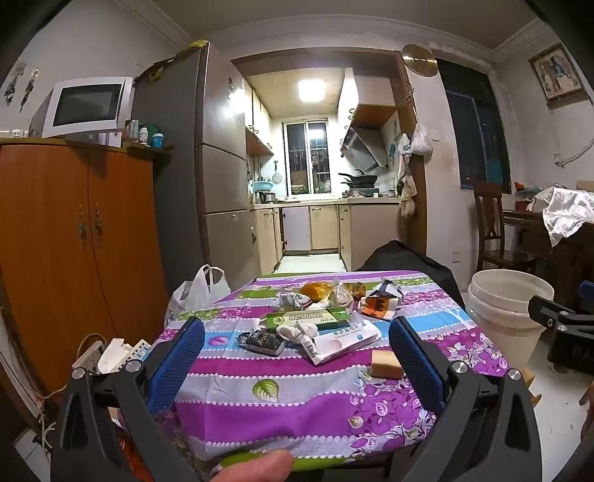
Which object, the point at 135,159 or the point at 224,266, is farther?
the point at 224,266

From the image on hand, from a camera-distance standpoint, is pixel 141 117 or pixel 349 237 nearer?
pixel 141 117

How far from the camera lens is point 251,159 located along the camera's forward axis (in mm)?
3500

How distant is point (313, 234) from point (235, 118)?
2.356m

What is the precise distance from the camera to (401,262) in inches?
58.19

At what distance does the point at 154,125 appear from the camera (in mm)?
889

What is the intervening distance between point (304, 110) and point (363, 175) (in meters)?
1.799

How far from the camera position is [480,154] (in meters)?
1.403

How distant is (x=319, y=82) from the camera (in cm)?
227.8

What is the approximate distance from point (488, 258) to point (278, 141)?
3535 millimetres

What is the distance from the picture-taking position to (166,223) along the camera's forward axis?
40.78 inches

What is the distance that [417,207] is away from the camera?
1582 millimetres

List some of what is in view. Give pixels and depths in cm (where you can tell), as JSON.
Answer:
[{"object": "crumpled orange-and-white carton", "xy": [381, 302], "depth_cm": 45.7}, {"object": "white plastic bag", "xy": [202, 286], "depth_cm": 83.5}, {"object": "orange wooden cabinet", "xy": [74, 230]}, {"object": "tan block", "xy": [387, 364], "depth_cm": 27.5}, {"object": "purple flowered cloth", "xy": [282, 408], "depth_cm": 24.7}, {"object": "white medicine box", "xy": [343, 339], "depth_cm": 36.0}]

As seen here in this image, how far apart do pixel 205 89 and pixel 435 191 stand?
1.682 m

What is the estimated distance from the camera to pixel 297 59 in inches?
56.82

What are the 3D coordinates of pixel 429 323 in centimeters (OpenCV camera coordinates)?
(27.1, 14.5, 38.9)

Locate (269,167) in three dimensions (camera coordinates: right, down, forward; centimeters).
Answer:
(-45.7, -145.8, 369.5)

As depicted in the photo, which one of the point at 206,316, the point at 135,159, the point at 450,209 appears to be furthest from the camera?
the point at 450,209
